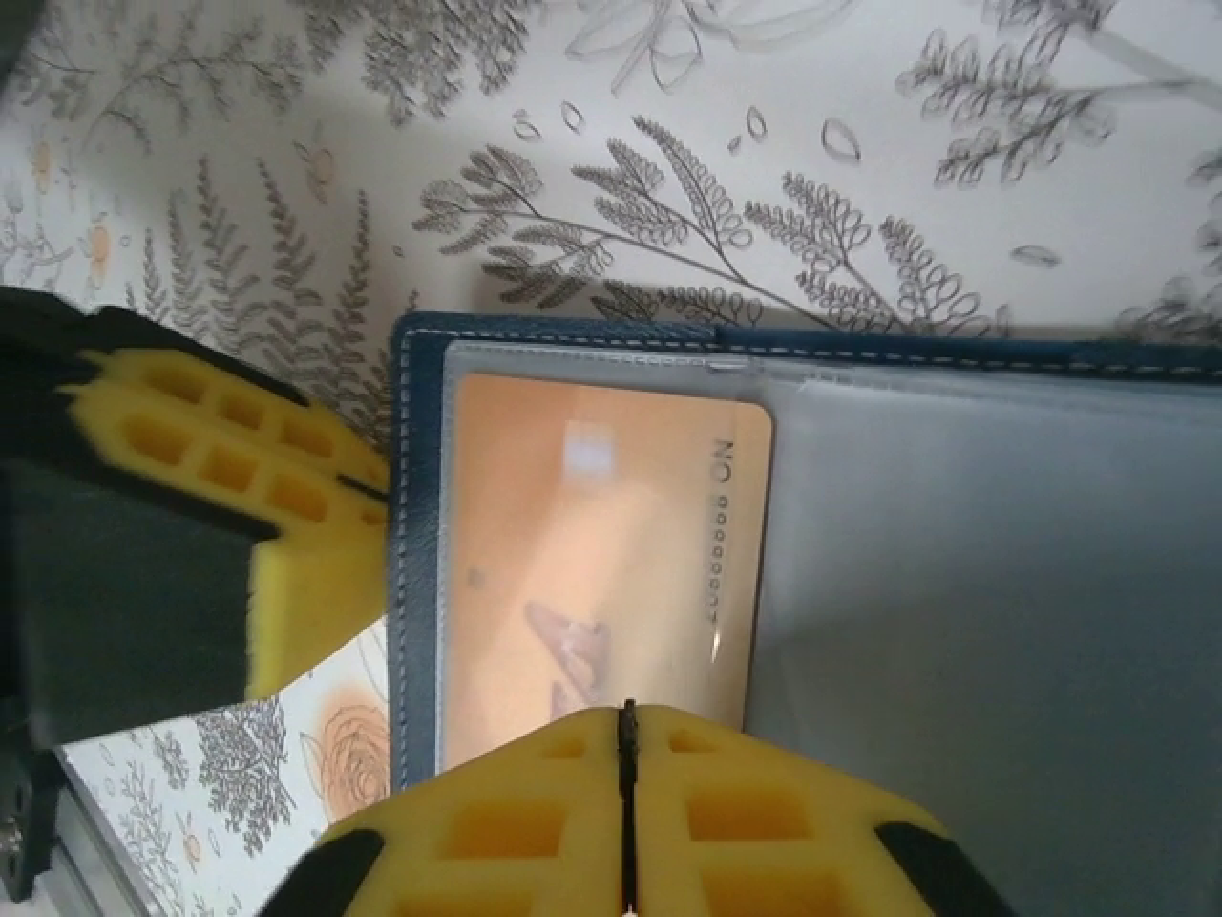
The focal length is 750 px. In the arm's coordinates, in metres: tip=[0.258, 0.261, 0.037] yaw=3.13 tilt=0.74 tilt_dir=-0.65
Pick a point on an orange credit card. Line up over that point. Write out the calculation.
Orange credit card: pixel (604, 530)
Spot straight below the gripper: (693, 704)
Gap right in the picture: about -0.013 m
Gap up in the picture: about 0.025 m
Picture right, in the arm's axes = (cos(yaw), sin(yaw)) = (cos(3.13), sin(3.13)) = (-1.000, 0.012)
Picture up, in the arm's axes = (-sin(yaw), cos(yaw)) = (-0.012, -1.000)
Move = gap right * picture right + gap up * picture up = -0.013 * (-1.000, 0.012) + 0.025 * (-0.012, -1.000) = (0.013, -0.025) m
New position = tip + move = (0.258, 0.261) + (0.013, -0.025) = (0.271, 0.236) m
Length of the move = sqrt(0.013^2 + (-0.025)^2) = 0.028 m
Lined up before the move (within 0.02 m)? 0.028 >= 0.02, so no
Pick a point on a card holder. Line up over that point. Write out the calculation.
Card holder: pixel (990, 625)
Spot straight below the gripper: (693, 704)
Gap right in the picture: about 0.038 m
Gap up in the picture: about 0.015 m
Picture right, in the arm's axes = (cos(yaw), sin(yaw)) = (cos(3.13), sin(3.13)) = (-1.000, 0.012)
Picture up, in the arm's axes = (-sin(yaw), cos(yaw)) = (-0.012, -1.000)
Move = gap right * picture right + gap up * picture up = 0.038 * (-1.000, 0.012) + 0.015 * (-0.012, -1.000) = (-0.038, -0.015) m
New position = tip + move = (0.258, 0.261) + (-0.038, -0.015) = (0.220, 0.246) m
Length of the move = sqrt((-0.038)^2 + (-0.015)^2) = 0.041 m
Lined up before the move (within 0.02 m)? 0.041 >= 0.02, so no
